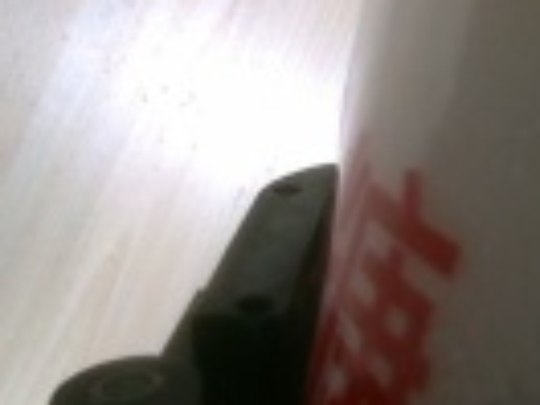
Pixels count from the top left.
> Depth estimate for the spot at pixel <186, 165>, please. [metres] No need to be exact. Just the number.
0.32
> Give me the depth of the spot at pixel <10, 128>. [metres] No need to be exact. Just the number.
0.24
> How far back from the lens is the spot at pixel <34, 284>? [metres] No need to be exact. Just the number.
0.27
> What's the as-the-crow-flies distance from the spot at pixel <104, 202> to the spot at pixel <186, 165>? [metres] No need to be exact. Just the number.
0.04
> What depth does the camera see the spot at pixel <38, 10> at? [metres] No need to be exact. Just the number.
0.23
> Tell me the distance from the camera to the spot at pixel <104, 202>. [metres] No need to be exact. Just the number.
0.29
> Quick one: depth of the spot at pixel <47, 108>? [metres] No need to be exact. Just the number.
0.25
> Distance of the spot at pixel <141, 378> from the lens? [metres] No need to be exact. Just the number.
0.08
